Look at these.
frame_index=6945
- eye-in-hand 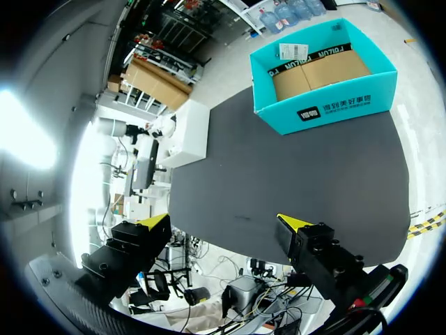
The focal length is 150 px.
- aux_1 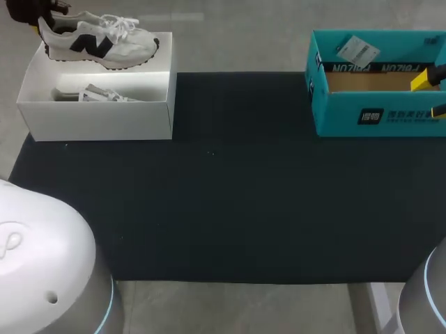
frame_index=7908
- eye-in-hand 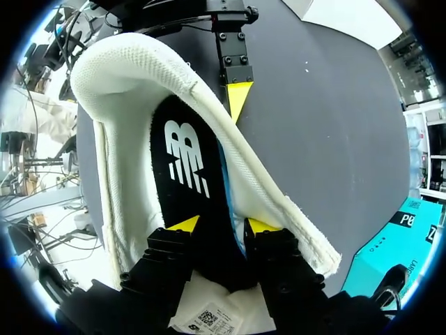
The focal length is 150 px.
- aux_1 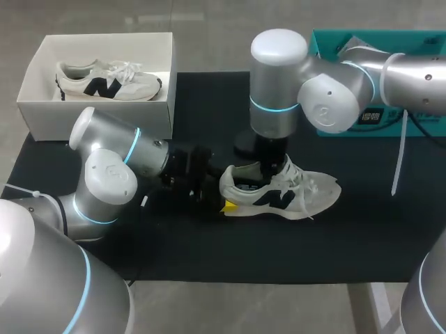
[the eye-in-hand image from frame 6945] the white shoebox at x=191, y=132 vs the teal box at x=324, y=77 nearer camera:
teal box
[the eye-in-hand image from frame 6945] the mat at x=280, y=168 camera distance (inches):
17.3
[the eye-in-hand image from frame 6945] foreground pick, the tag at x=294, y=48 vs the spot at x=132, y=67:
tag at x=294, y=48
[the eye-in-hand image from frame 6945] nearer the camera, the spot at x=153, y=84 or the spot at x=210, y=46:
spot at x=153, y=84
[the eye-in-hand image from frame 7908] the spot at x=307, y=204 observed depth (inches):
5.5
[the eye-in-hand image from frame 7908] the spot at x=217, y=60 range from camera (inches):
5.4
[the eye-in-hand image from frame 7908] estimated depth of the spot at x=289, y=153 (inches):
5.4
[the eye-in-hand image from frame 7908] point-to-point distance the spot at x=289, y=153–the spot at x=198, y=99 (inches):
4.3
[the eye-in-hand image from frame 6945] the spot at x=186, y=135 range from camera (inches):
26.6
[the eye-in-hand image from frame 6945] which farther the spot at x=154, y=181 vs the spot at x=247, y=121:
spot at x=154, y=181
